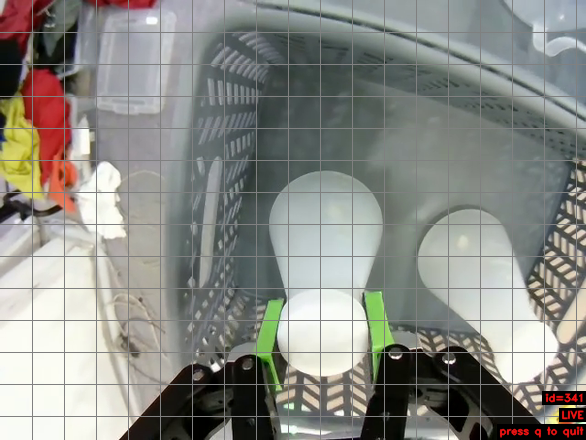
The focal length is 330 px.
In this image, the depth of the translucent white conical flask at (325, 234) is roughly 177 mm.
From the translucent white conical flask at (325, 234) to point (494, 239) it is 137 mm.
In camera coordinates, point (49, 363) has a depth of 1007 mm.
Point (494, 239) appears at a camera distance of 216 mm.
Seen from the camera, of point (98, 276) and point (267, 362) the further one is point (98, 276).
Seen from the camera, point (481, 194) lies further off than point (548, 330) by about 106 mm.
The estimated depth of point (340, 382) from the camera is 226 mm.
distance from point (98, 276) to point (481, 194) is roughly 1573 mm
